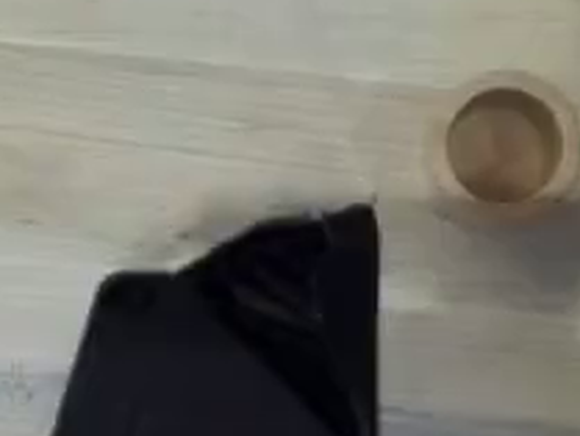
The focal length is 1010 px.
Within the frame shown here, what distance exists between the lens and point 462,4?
1.431 ft

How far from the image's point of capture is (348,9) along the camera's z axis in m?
0.441

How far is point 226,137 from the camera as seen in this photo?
0.443 metres

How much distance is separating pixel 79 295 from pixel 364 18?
172mm

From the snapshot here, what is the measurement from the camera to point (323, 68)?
1.446 ft

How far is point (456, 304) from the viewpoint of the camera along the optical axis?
0.430 metres

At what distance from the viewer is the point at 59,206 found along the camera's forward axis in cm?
44.9

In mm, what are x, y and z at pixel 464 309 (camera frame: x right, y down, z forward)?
(75, 39, 429)

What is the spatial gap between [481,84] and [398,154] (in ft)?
0.225

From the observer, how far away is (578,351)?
0.423 metres

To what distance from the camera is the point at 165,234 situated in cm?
44.3

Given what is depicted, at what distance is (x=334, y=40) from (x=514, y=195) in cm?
10.8

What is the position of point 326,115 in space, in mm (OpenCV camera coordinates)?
(16, -45, 439)

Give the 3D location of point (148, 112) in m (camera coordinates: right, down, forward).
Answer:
(-0.061, -0.046, 0.447)

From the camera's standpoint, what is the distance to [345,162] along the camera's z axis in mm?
438

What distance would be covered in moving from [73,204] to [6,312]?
0.176 feet
